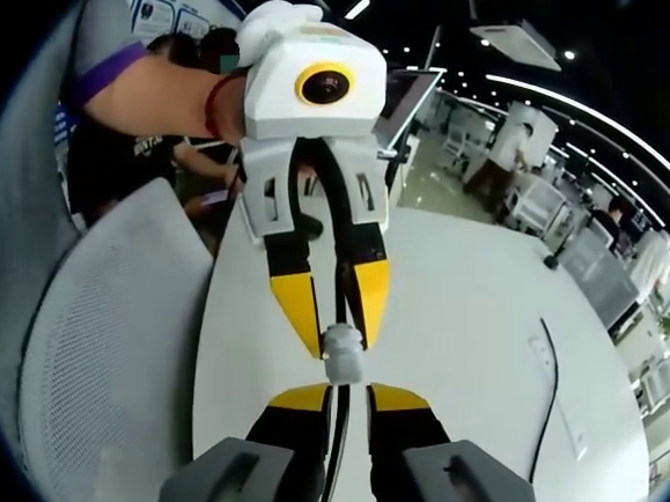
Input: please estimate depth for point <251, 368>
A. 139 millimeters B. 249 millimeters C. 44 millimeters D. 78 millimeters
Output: B
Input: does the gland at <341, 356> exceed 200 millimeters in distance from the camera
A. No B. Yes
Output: A
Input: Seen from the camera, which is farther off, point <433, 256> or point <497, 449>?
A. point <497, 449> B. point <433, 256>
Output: B
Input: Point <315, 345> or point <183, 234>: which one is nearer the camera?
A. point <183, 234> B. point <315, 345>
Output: B
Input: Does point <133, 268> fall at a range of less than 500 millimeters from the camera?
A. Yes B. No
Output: A
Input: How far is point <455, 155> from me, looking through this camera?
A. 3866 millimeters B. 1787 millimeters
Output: A
